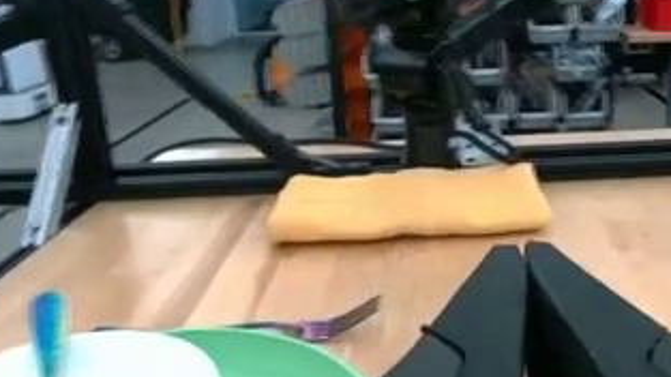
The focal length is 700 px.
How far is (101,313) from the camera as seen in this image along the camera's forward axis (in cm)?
54.7

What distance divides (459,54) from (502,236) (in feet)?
0.695

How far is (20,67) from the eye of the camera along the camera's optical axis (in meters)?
4.465

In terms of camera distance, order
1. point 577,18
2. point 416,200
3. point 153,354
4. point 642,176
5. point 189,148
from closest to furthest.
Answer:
point 153,354, point 416,200, point 642,176, point 189,148, point 577,18

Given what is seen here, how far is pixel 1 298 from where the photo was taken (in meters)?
0.589

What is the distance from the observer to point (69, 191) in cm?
76.2

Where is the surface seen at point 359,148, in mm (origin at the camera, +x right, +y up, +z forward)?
(32, 49, 855)

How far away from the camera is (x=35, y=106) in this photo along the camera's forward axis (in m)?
4.528

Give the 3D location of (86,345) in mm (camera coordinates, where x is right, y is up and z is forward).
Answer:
(-121, -78, 373)

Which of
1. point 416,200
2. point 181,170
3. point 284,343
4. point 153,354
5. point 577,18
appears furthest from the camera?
point 577,18

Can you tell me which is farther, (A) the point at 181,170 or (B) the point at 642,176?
(A) the point at 181,170

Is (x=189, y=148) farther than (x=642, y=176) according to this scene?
Yes

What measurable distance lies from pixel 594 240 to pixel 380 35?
29.9 cm

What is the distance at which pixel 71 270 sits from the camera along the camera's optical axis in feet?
2.058

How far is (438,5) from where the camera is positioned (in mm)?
646

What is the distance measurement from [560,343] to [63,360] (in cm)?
33.5

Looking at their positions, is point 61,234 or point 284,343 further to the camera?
point 61,234

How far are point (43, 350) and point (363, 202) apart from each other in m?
0.335

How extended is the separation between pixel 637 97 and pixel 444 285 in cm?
361.1

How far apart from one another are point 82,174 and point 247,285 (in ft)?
0.963

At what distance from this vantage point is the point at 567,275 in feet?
0.288

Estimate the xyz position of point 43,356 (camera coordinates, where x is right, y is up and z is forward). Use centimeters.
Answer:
(-13.7, -8.0, 36.3)

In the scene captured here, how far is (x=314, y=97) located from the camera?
2.865 m
